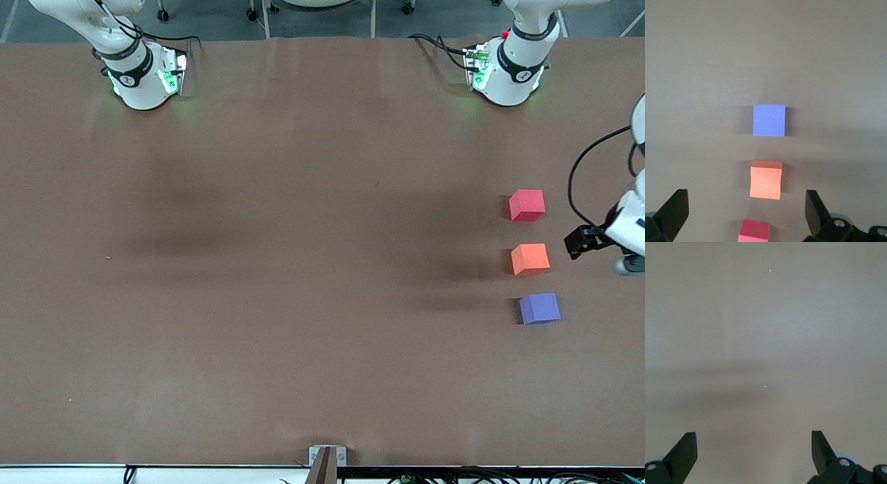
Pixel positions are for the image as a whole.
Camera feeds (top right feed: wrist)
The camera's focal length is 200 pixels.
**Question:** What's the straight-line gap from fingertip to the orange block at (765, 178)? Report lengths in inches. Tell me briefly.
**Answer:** Close to 9.1 in.

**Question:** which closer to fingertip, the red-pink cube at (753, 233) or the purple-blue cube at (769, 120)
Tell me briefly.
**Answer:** Looks like the purple-blue cube.

